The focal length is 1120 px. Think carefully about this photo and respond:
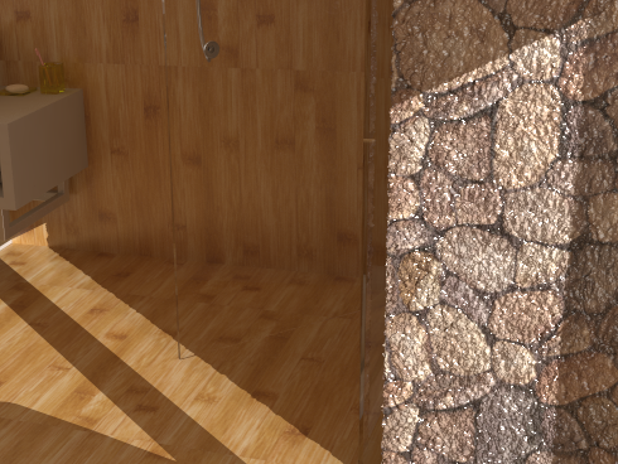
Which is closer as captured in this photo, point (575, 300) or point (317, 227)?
point (575, 300)

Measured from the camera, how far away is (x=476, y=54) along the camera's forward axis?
2.03 m

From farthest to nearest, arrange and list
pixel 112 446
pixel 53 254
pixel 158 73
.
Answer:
1. pixel 53 254
2. pixel 158 73
3. pixel 112 446

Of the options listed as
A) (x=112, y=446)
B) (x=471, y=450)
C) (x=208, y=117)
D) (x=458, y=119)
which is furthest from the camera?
(x=208, y=117)

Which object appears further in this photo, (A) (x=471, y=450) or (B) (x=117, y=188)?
(B) (x=117, y=188)

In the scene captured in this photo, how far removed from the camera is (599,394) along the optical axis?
217cm

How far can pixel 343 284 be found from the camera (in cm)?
321

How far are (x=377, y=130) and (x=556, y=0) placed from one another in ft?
1.27

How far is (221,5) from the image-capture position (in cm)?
274

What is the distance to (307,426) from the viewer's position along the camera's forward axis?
2.67 metres

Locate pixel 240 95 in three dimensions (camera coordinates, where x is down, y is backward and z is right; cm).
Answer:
(-35, -284, -18)

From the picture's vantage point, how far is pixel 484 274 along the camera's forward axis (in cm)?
216

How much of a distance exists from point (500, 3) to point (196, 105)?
100 cm

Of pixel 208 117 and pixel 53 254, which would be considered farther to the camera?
pixel 53 254

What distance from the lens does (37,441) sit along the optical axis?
102 inches

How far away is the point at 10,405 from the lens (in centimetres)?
275

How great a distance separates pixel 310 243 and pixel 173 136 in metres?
0.55

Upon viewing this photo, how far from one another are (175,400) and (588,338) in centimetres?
109

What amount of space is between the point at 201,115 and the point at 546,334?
3.51 feet

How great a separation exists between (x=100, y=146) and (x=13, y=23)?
1.63ft

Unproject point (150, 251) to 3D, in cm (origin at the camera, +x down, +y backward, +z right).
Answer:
(7, -377, -54)

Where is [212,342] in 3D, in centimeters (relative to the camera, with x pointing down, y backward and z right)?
(30, -300, -26)

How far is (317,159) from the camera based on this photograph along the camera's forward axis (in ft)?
9.96
